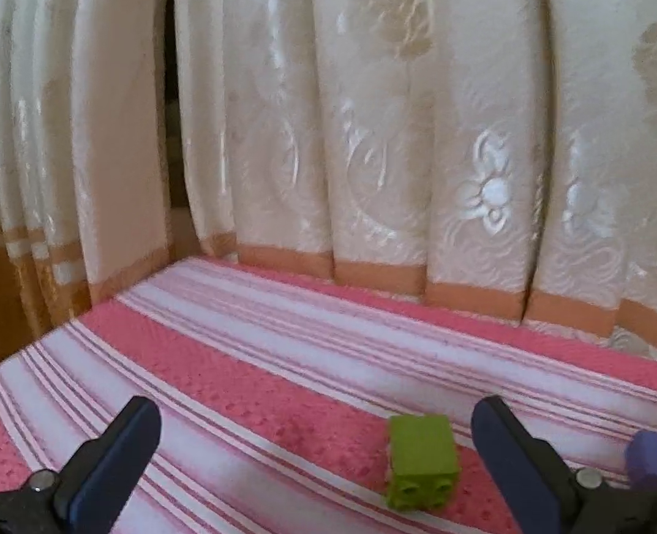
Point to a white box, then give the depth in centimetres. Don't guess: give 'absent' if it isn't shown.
absent
